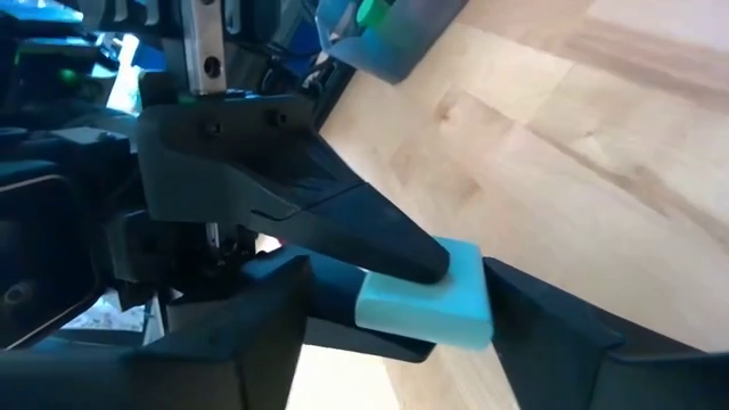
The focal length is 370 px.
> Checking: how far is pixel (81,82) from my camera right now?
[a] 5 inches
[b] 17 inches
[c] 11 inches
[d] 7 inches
d
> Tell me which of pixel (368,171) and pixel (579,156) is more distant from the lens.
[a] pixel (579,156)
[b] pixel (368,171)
b
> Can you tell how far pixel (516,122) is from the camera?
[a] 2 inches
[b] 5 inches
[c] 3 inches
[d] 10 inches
d
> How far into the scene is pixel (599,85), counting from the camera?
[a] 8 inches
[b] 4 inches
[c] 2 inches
a
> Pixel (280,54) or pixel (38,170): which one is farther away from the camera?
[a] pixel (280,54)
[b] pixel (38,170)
a
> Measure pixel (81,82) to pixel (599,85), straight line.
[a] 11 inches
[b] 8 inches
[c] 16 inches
a
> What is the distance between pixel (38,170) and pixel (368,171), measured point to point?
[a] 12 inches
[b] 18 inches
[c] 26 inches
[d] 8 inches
a
